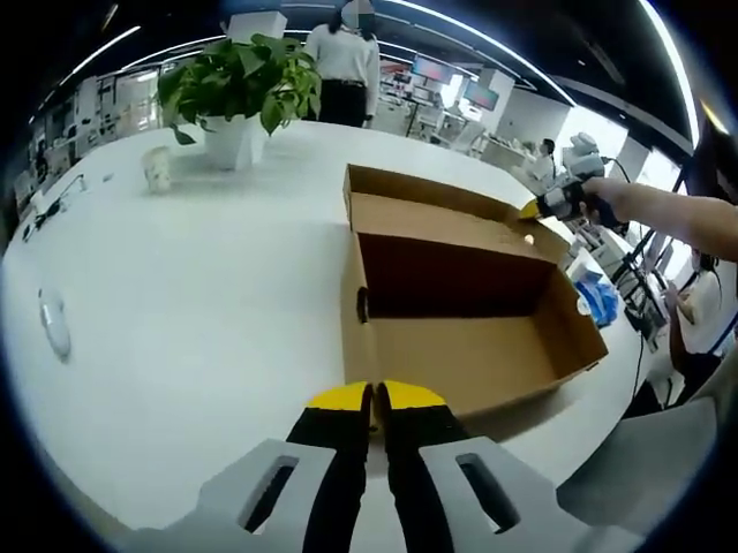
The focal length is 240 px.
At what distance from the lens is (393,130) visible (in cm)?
269.2

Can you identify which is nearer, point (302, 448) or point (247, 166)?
point (302, 448)

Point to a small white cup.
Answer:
(156,169)

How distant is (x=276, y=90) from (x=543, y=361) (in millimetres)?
622

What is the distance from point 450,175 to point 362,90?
97.1cm

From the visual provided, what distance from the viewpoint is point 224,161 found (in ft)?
1.32

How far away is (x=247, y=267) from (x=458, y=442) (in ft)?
0.90

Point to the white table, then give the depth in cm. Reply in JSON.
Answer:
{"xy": [173, 288], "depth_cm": 20.7}

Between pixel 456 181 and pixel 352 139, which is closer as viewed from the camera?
pixel 456 181

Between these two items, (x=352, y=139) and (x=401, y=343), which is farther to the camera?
(x=352, y=139)

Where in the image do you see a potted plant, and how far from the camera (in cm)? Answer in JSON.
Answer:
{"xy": [242, 88], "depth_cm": 27.3}

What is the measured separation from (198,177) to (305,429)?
20.77 inches

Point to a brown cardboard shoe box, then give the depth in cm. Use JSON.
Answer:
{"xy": [462, 347], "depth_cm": 23.8}

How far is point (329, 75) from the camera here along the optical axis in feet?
3.33

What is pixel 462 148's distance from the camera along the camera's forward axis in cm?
230.2

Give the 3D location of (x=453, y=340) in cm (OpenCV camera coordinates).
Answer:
(8.1, 7.0, 24.2)

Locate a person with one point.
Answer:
(344, 63)

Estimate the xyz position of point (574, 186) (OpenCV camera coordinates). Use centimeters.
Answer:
(28.7, -12.8, 24.8)

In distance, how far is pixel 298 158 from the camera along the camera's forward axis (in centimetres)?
52.1

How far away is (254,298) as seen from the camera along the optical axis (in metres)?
0.23

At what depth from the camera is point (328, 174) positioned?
0.48 metres

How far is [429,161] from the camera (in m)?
0.75
